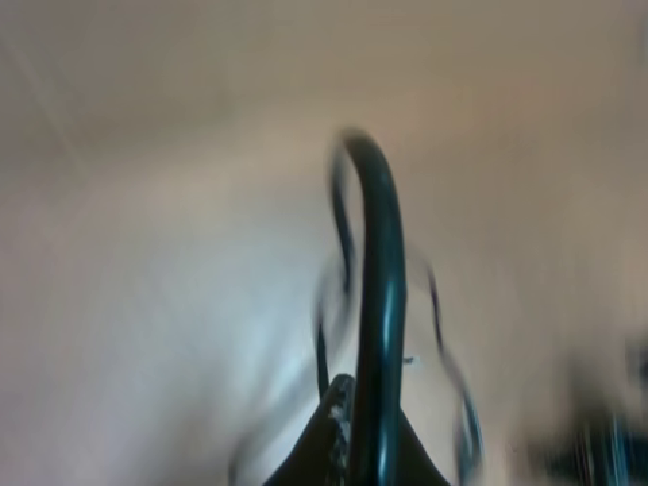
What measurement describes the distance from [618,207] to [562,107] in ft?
0.56

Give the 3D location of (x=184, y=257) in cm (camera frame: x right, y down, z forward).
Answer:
(-13.1, 1.4, 42.9)

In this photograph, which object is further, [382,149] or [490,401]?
[382,149]

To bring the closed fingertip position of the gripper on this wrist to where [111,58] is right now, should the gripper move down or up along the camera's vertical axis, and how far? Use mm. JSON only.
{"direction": "up", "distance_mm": 160}

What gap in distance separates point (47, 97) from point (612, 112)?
2.344ft

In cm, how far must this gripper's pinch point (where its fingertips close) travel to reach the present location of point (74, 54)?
31.1

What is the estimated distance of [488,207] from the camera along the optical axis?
516 millimetres

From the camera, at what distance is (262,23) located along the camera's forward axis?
0.33 metres

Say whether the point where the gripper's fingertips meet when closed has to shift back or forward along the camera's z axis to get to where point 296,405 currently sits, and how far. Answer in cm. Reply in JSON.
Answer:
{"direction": "forward", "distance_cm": 29.4}

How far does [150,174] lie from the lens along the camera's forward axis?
1.433ft

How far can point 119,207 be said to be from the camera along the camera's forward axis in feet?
1.44

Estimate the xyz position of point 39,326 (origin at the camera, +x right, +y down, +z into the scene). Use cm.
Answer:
(-23.4, 6.9, 38.5)

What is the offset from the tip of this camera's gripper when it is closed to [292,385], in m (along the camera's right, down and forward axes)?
(-0.036, 0.093, 0.300)

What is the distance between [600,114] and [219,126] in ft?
1.85

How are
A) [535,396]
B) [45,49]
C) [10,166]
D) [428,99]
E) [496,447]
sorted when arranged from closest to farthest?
[45,49]
[10,166]
[496,447]
[535,396]
[428,99]

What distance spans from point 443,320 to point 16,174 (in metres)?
0.40

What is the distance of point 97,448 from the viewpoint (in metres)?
0.35

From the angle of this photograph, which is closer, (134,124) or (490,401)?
(134,124)

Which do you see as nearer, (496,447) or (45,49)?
(45,49)

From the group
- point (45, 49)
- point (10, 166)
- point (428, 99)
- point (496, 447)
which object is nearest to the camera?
point (45, 49)

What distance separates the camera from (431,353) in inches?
16.85

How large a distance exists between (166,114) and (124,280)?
0.499 ft

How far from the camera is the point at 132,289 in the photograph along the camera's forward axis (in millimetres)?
409

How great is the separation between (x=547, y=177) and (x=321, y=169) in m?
0.30

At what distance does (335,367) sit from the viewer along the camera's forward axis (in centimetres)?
40.7

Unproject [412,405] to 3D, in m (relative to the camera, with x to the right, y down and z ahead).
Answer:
(0.083, 0.152, 0.403)

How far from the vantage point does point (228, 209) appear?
17.99 inches
